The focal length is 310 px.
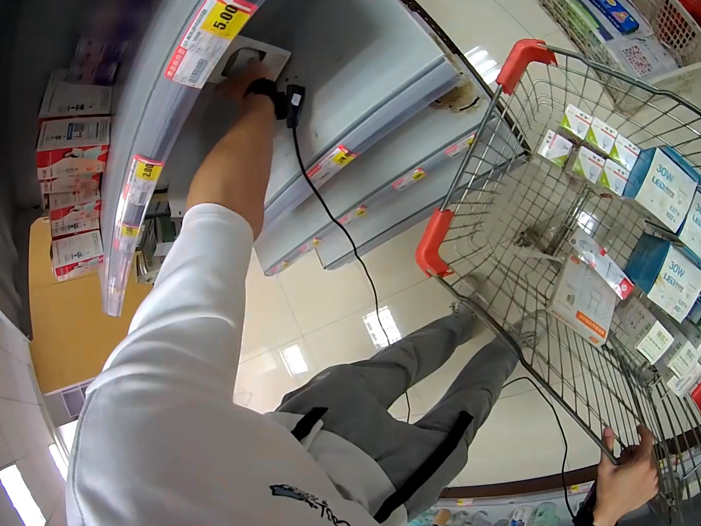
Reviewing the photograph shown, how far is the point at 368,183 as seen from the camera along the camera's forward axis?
0.79 m

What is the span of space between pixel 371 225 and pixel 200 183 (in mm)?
938

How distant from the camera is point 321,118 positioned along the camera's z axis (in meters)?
0.47

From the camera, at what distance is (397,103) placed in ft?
1.29

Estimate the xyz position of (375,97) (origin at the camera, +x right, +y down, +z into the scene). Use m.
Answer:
(0.033, -0.237, 0.398)

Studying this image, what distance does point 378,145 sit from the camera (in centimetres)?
72.4

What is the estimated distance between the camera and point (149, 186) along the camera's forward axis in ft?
1.02

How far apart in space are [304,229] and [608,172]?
0.85 metres

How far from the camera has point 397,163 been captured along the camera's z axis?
742mm

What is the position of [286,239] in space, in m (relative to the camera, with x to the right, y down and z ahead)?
(-0.218, -0.081, 1.039)

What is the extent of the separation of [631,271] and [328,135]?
60.4 centimetres

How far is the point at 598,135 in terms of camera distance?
0.37 m

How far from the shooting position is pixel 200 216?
23.6cm

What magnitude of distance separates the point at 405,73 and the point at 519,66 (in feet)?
0.51

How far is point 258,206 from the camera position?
0.986 feet

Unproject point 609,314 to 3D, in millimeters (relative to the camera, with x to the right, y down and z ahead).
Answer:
(490, 93, 435)
